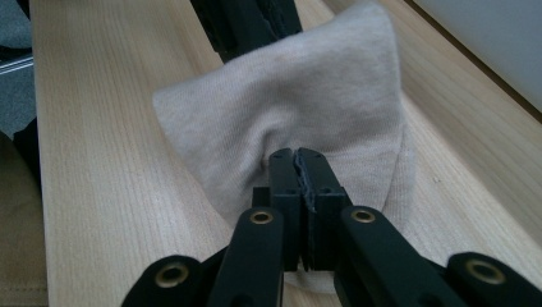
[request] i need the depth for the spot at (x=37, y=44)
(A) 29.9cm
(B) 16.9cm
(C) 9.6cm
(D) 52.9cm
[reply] B
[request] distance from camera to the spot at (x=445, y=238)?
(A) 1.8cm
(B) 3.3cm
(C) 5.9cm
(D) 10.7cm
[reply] D
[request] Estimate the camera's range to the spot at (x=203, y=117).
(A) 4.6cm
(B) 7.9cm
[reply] B
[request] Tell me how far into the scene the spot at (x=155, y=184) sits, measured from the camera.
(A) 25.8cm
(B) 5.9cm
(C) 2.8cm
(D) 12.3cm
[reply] D
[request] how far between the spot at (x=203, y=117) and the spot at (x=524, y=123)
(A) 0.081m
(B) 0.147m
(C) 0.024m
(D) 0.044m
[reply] B
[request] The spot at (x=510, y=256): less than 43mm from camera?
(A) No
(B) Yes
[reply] A
